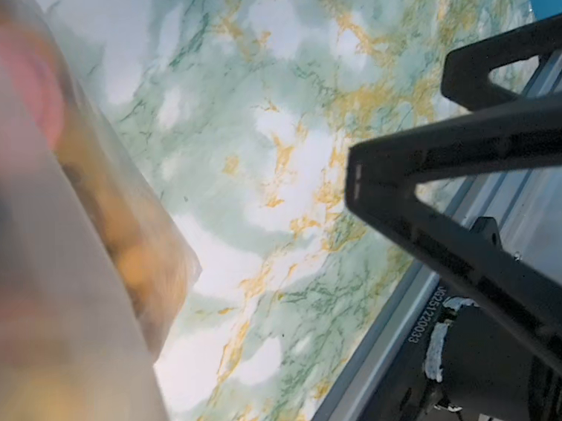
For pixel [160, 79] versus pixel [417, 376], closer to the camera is pixel [160, 79].
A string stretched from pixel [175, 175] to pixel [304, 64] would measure 3.6 in.
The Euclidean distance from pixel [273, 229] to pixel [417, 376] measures 6.0 in.
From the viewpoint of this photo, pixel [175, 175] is 7.6 in away.
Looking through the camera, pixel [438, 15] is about 13.7 in away.
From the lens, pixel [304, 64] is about 9.9 in away.
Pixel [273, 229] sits 9.3 in from the camera.
